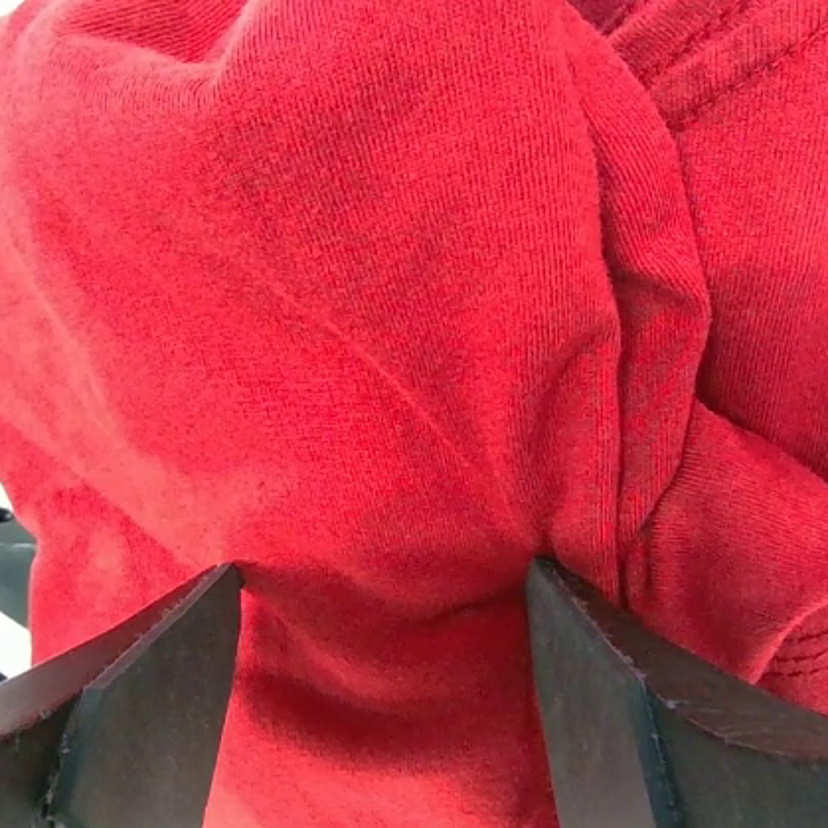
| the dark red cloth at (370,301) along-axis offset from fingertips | 13 millimetres. |
